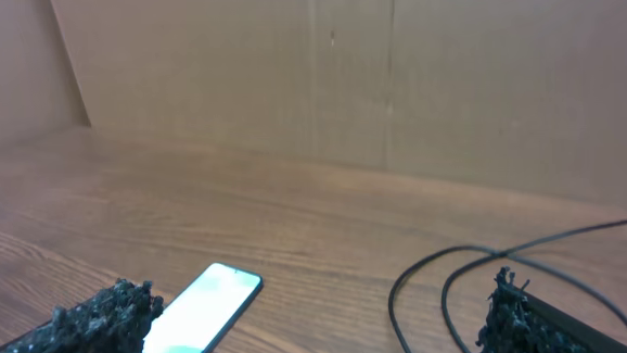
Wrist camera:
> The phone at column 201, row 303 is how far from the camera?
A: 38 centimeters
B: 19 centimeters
A
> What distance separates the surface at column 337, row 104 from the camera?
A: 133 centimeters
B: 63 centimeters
B
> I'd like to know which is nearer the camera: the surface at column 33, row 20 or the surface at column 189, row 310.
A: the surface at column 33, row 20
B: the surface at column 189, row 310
B
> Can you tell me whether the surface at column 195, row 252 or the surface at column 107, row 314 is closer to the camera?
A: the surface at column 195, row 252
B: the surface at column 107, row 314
B
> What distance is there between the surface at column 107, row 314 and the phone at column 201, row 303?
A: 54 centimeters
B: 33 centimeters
B
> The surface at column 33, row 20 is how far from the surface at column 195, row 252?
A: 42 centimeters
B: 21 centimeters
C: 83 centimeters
C
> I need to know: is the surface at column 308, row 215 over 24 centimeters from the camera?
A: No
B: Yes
B
